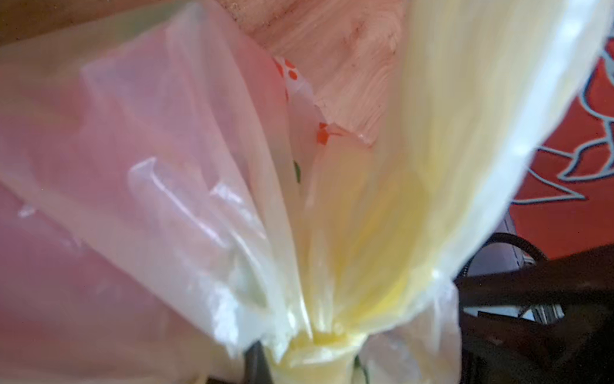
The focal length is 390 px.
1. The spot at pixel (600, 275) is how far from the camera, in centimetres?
It's 15.3 cm away.
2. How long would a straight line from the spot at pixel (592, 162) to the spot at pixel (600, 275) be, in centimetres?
I'd say 47.7 cm.
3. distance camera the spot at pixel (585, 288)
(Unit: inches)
Its depth is about 6.0 in.
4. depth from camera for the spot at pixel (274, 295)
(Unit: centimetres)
Roughly 9.8 cm.
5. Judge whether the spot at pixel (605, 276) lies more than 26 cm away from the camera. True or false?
false
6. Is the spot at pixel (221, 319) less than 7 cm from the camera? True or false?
false
